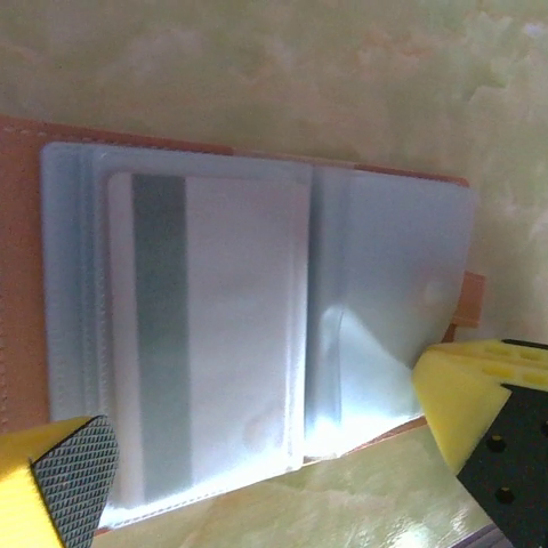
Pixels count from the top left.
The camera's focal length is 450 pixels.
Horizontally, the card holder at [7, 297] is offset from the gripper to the left.
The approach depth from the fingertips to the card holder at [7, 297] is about 1.7 cm.
